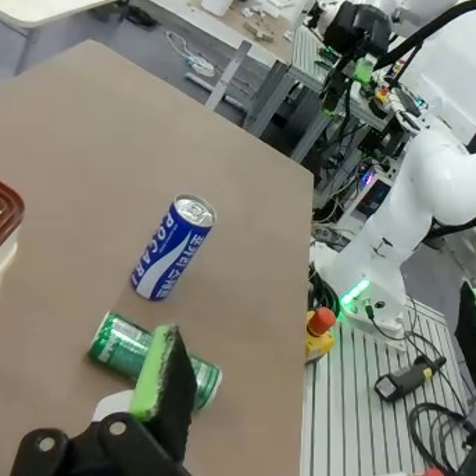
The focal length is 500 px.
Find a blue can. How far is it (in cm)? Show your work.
Location: (188, 221)
Opposite edges: (153, 236), (190, 258)
Apparent size = sqrt((190 - 153)^2 + (258 - 236)^2) = 43 px
Actual size ≈ 4.8 cm
Distance from the camera = focal length * actual size / apparent size = 500 * 4.8 / 43 = 55.8 cm
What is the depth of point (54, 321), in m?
0.465
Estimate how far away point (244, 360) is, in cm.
58.3
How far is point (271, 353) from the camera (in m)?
0.619
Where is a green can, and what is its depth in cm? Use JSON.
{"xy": [120, 344], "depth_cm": 44.2}
